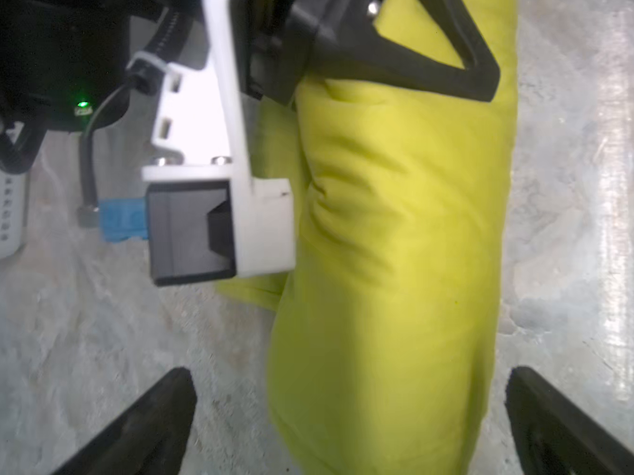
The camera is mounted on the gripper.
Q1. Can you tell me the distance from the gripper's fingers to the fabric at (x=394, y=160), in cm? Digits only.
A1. 6.5

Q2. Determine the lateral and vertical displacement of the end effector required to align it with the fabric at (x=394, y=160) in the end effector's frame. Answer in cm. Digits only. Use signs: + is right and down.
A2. (1.5, -5.0)

